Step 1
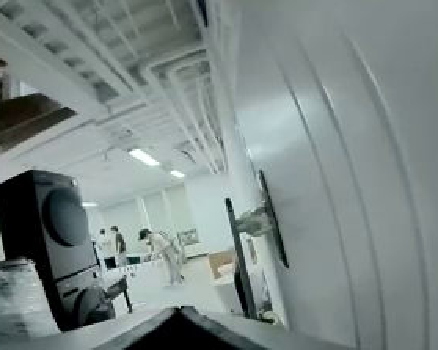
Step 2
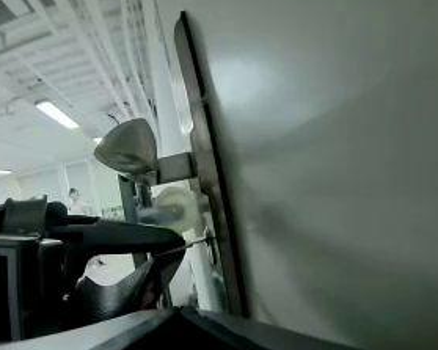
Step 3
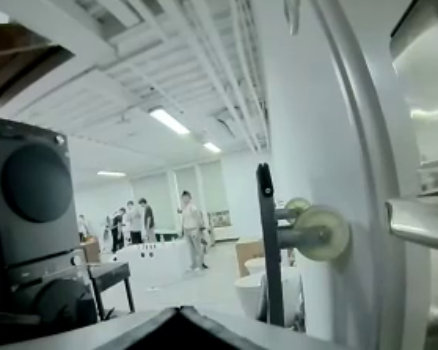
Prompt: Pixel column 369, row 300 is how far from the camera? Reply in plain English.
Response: 0.39m, roughly.

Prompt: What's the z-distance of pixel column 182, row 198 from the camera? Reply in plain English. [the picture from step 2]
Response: Estimated at 0.60m.

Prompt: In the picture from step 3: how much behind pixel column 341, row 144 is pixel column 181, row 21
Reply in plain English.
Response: Looks like 0.95m.

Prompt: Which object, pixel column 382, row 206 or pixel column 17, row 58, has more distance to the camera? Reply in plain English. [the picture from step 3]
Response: My answer is pixel column 17, row 58.

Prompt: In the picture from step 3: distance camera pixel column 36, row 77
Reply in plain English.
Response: It's 1.65m away.

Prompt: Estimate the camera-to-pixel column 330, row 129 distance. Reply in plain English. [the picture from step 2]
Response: 0.07m or so.

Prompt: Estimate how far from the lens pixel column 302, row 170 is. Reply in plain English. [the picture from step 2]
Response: It's 0.09m away.

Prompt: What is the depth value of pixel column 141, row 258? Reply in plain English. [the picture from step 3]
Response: I'd say 4.04m.

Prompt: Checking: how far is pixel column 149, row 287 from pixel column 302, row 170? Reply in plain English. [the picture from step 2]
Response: 0.14m or so.

